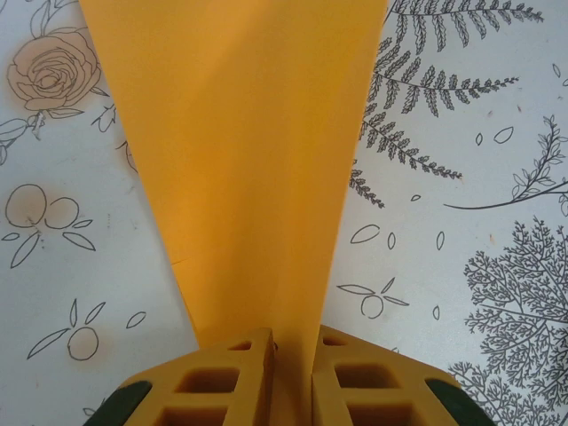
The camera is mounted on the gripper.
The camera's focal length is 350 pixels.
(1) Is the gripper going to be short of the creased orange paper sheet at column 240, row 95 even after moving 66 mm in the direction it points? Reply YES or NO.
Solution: NO
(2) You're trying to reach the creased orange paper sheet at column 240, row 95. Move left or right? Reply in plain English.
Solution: The creased orange paper sheet at column 240, row 95 lies to the gripper's left.
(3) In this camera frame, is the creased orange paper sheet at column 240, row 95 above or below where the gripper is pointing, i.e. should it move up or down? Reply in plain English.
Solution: In the wrist camera image, pointing straight at the creased orange paper sheet at column 240, row 95 requires the gripper to move up.
